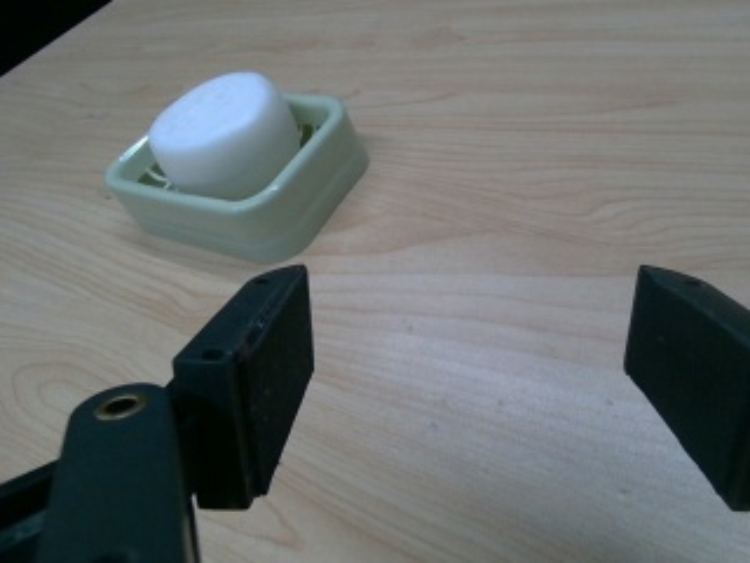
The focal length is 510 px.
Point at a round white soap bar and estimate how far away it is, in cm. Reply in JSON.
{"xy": [223, 134], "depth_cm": 22.0}
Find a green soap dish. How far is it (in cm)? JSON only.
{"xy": [261, 228], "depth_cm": 22.0}
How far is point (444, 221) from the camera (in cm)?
22.5
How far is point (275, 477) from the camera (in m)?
0.168
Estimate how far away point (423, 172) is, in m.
0.250
